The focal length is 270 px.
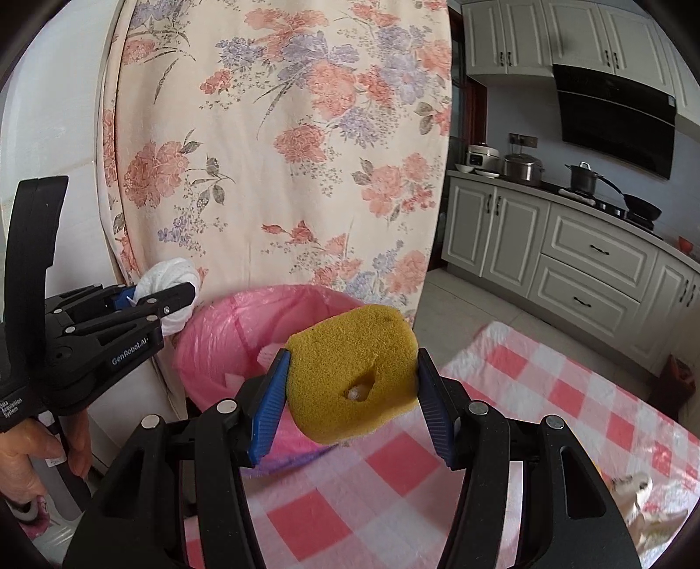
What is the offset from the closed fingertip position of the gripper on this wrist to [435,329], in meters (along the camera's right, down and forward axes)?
(0.461, 0.184, 1.296)

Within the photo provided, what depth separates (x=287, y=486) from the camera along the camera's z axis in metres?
0.199

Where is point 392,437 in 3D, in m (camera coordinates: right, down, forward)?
(0.043, 0.156, 0.251)

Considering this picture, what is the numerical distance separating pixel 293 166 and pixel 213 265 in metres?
0.205

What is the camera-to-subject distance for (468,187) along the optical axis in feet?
5.326

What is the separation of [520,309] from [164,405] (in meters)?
1.885

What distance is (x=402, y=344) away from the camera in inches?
4.49

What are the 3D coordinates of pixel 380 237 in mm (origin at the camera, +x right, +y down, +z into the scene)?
(60, -110, 560)

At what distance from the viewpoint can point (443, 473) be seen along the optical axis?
20.7cm

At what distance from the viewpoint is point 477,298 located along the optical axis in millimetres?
1696

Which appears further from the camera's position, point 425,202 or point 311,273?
point 425,202

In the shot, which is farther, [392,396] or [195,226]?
[195,226]

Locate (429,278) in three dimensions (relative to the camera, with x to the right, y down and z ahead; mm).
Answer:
(583, -83, 1962)

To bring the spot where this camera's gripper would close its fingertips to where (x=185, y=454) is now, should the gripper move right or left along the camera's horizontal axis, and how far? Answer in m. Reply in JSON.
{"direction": "left", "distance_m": 0.050}

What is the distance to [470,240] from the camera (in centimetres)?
174.4

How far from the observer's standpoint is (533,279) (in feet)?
4.599

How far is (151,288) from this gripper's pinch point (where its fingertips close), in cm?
16.3

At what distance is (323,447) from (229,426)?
20.5cm

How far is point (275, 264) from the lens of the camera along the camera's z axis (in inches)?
18.06

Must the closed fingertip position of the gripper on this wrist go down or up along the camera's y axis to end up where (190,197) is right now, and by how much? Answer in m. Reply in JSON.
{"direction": "up", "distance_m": 0.167}

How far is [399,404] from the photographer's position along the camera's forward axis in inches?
4.00

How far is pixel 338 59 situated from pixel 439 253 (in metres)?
1.889

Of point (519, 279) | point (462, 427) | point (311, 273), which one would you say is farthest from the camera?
point (519, 279)

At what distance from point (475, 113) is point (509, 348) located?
227.3cm

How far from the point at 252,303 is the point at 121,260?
0.205 m

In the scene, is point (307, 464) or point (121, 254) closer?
point (307, 464)

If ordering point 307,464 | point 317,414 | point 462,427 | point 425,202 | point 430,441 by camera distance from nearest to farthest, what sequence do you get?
point 462,427 → point 317,414 → point 307,464 → point 430,441 → point 425,202
